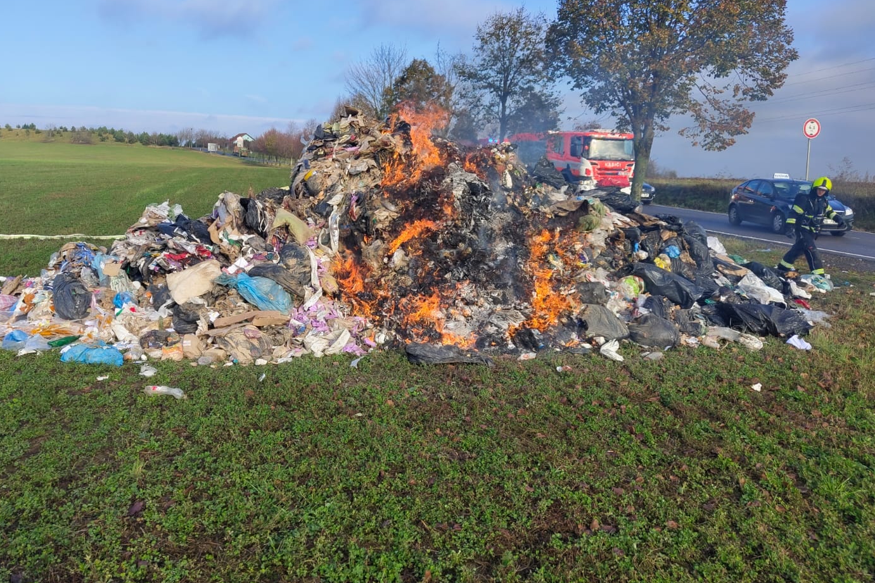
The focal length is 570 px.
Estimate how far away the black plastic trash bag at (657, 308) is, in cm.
684.8
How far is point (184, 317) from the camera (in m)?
6.172
